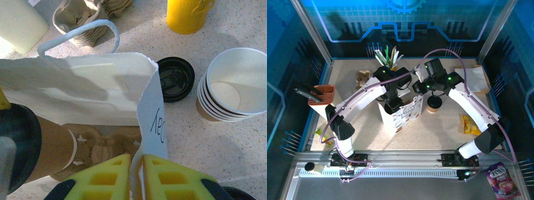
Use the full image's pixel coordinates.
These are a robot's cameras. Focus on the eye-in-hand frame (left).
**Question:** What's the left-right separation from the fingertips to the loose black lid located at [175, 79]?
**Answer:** right by 0.081 metres

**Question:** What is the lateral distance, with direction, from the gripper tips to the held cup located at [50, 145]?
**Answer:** left by 0.094 metres

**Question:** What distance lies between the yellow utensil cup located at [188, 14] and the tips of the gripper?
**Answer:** ~0.331 metres

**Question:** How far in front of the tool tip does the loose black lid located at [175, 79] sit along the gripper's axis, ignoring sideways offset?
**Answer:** ~0.248 metres

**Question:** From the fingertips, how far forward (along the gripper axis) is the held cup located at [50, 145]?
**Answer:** ~0.070 metres

